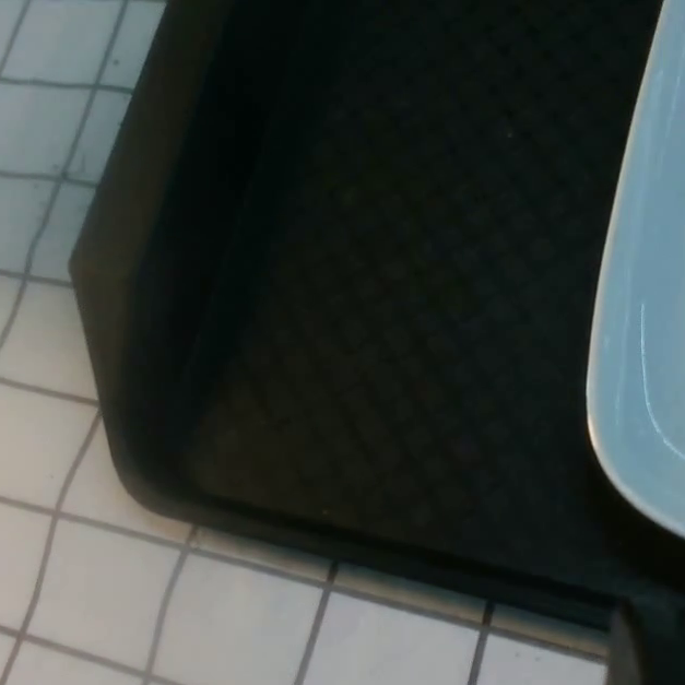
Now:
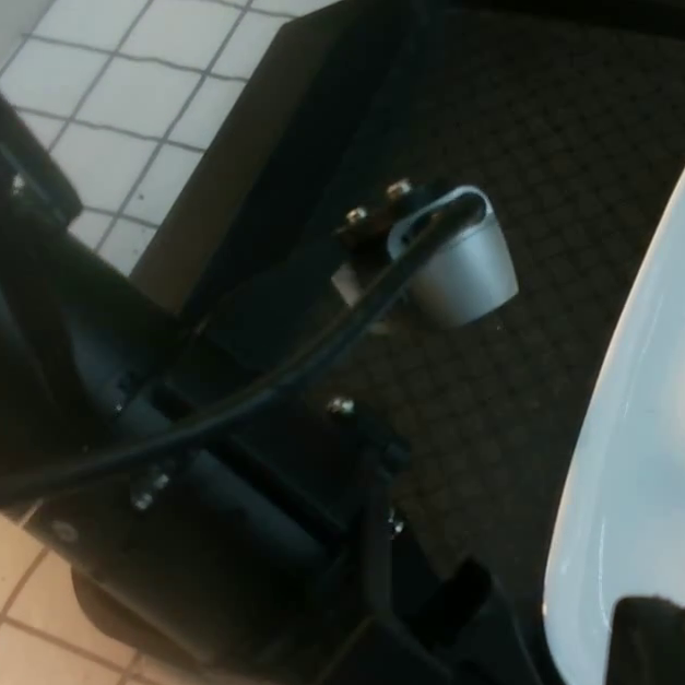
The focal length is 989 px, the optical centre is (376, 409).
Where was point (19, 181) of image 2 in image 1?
moved
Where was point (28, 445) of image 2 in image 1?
moved
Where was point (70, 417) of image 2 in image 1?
moved
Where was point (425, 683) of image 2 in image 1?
moved
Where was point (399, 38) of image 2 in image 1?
out of view
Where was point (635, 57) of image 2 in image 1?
out of view
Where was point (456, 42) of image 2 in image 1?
out of view
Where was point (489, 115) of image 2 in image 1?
out of view
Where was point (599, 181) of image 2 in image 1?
out of view
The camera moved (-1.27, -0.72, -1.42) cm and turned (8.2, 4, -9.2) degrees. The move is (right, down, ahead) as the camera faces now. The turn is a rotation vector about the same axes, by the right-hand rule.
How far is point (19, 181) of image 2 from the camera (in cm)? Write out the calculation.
In image 1: it moved, so can't triangulate
Estimated depth ≈ 17.6 cm
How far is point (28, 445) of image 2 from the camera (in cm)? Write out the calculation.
In image 1: it moved, so can't triangulate
Estimated depth ≈ 18.5 cm
